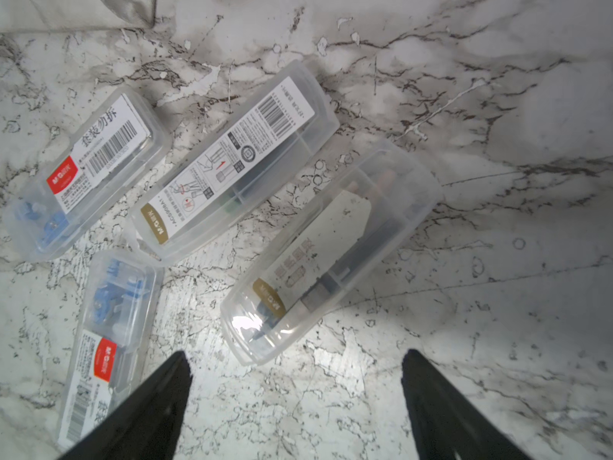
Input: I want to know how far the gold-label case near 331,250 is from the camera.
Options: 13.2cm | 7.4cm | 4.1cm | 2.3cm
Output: 13.2cm
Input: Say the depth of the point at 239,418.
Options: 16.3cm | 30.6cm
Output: 16.3cm
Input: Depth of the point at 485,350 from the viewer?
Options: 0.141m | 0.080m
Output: 0.141m
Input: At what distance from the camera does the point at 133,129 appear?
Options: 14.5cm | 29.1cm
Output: 14.5cm
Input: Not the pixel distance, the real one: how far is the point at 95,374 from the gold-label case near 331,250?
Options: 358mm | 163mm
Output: 163mm
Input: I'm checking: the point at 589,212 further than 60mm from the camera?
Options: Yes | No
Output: Yes
